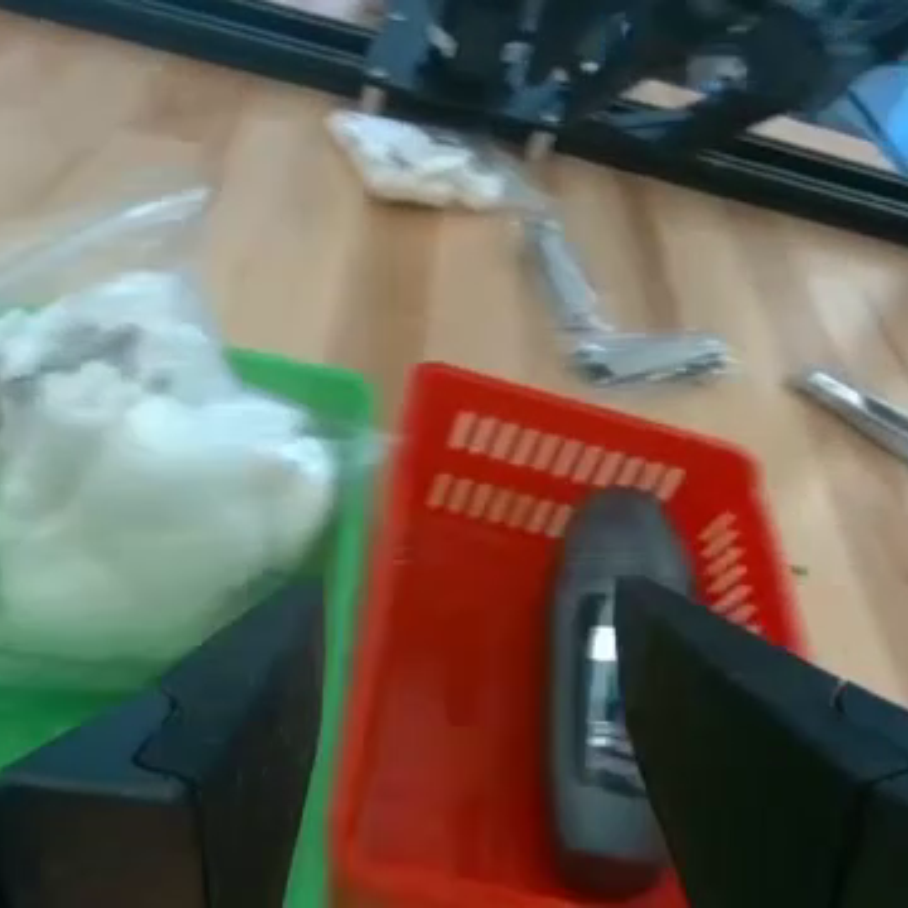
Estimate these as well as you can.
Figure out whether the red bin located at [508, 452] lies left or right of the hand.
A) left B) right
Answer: B
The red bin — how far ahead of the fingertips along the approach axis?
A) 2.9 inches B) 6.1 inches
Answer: B
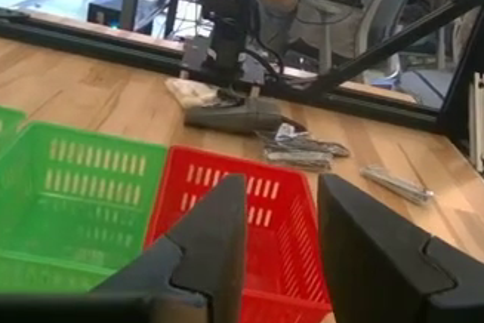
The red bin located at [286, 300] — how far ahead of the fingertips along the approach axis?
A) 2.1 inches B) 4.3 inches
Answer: B
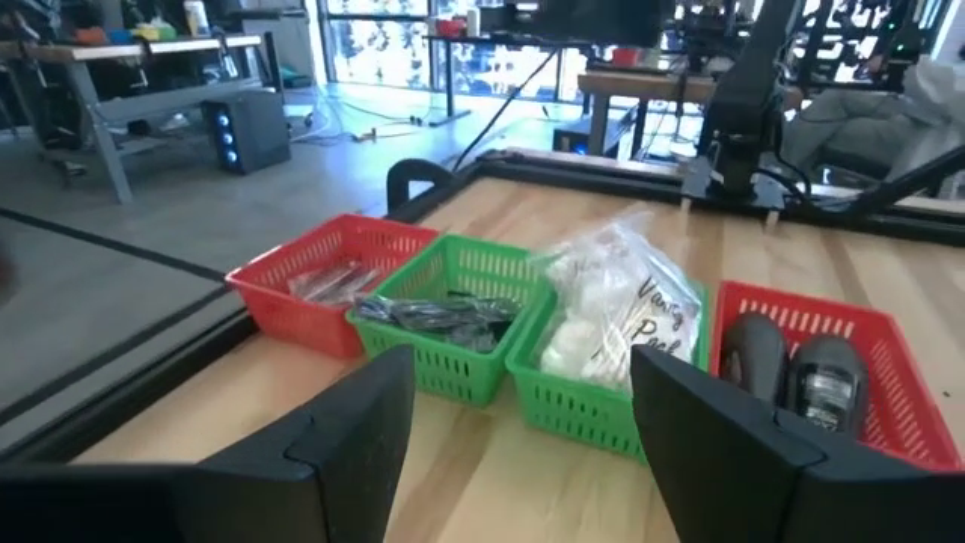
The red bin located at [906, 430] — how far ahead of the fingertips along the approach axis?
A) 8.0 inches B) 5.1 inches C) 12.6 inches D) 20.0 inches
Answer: B
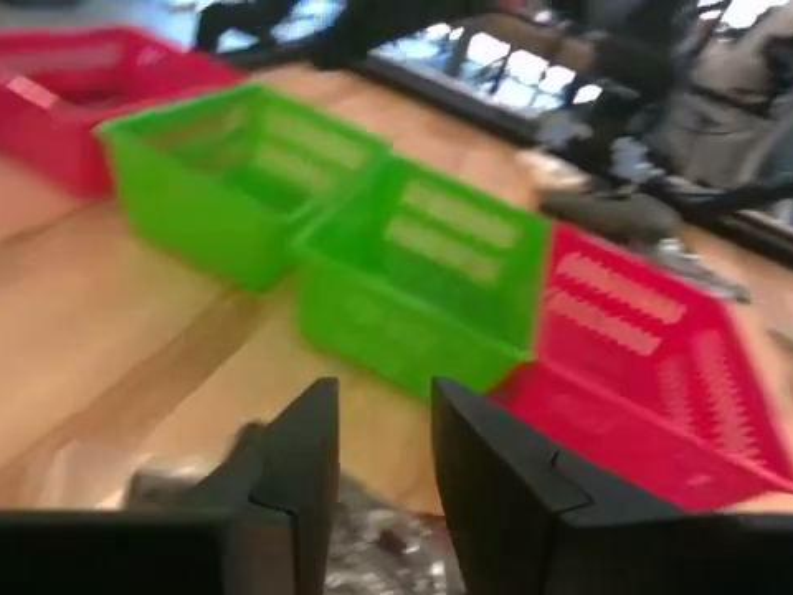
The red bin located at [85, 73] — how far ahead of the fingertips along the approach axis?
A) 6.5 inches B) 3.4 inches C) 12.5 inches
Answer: C
